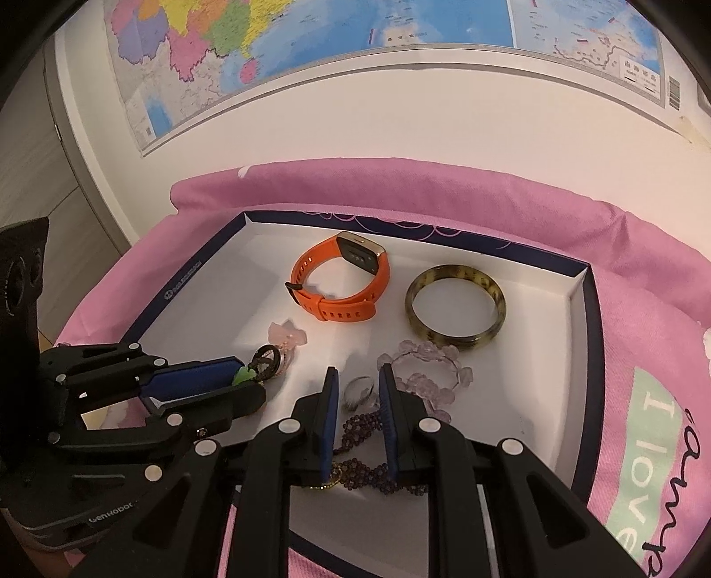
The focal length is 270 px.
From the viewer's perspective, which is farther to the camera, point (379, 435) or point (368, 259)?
point (368, 259)

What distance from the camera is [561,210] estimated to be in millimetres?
163

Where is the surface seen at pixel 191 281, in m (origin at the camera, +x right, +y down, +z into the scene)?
(-0.148, -0.023, 0.210)

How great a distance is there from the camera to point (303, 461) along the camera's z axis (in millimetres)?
68

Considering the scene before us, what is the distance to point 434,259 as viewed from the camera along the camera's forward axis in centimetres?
17.7

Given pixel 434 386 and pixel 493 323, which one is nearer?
pixel 434 386

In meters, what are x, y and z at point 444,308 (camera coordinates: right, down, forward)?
(0.052, 0.000, 0.159)

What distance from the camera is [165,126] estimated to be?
337 millimetres

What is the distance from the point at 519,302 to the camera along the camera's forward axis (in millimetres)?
149

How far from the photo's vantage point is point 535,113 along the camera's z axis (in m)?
0.135

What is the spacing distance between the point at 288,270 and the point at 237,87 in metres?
0.263

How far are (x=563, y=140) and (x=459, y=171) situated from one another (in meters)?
0.099

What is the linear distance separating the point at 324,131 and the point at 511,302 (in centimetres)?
24.4

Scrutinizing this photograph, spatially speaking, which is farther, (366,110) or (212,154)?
(212,154)

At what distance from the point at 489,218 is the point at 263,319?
0.195 metres

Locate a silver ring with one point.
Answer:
(358,391)

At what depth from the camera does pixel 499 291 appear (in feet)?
0.483

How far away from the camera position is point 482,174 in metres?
0.193
